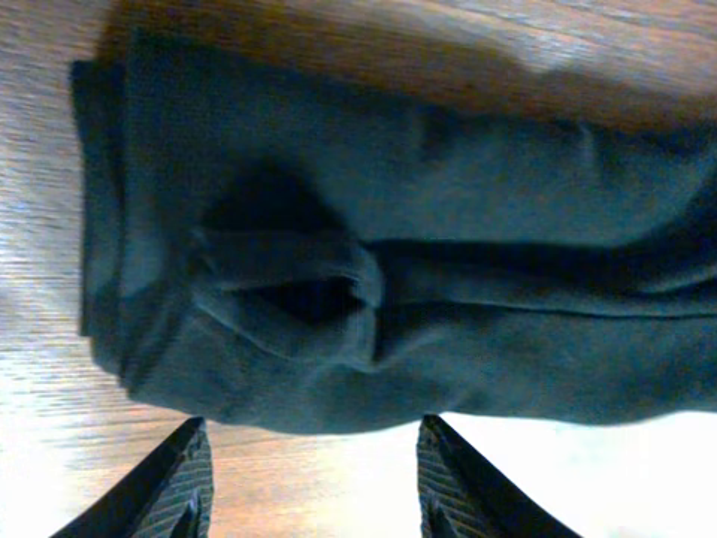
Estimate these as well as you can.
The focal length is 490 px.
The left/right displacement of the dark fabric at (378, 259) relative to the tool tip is 1.6 cm to the right.
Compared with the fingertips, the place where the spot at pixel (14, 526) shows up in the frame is lower.
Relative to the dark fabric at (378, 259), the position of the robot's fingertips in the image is lower.
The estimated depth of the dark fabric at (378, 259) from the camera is 12.2 cm.
